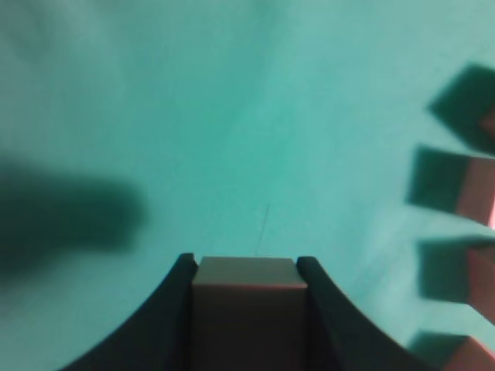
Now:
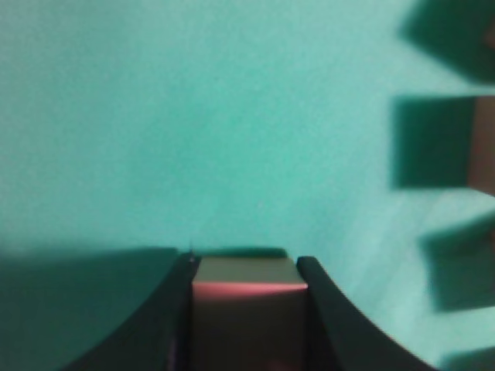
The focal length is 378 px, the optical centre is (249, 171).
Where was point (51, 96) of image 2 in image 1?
[211, 100]
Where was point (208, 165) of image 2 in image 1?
[292, 161]
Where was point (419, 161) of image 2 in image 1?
[426, 190]
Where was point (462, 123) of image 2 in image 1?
[459, 172]
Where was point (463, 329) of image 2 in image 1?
[437, 315]
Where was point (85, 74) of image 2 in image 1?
[234, 92]
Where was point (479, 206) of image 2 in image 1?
[461, 229]
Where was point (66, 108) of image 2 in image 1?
[218, 109]
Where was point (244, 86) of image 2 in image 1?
[325, 118]
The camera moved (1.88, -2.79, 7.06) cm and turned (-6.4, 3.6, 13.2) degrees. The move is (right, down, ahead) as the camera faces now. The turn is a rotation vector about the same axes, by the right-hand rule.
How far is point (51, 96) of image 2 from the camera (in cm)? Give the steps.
Same point in image 1: (211, 100)
Lens distortion: small
Without the rotation = (211, 100) rotated by (6.4, -3.6, -13.2) degrees = (165, 68)
Parallax in x = 165 - 51 = 114 px
Pixels from centre = 165 - 249 = -84 px
Depth = (focal length × move right - pixels from centre × move ahead) / parallax = (378 × 1.88 - (-84) × 7.06) / 114 = (710.64 - (-593.04)) / 114 = 1303.68 / 114 = 11.4 cm
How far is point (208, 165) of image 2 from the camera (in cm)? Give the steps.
Same point in image 1: (292, 161)
Lens distortion: small
Without the rotation = (292, 161) rotated by (6.4, -3.6, -13.2) degrees = (260, 112)
Parallax in y = 112 - 165 = -53 px
Pixels from centre = 112 - 171 = -59 px
Depth = (focal length × move down - pixels from centre × move ahead) / parallax = (378 × (-2.79) - (-59) × 7.06) / (-53) = (-1054.62 - (-416.54)) / (-53) = -638.08 / (-53) = 12.0 cm
